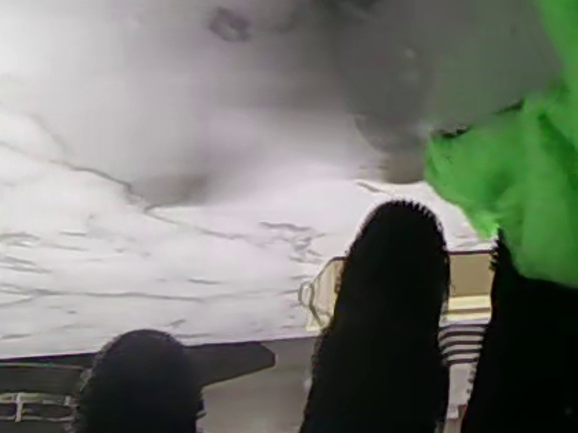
Pixel (422, 61) appears at a camera distance of 108 mm.
Pixel (555, 64) appears at a camera distance of 108 mm.
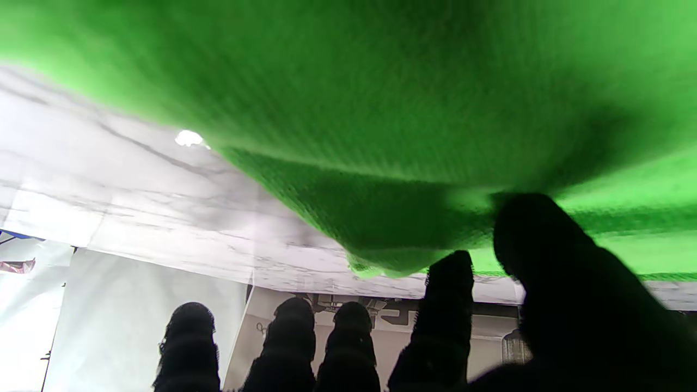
Pixel (74, 280) appears at a camera distance of 2255 mm.
The towel at (380, 108) appears at a camera distance of 59 mm.
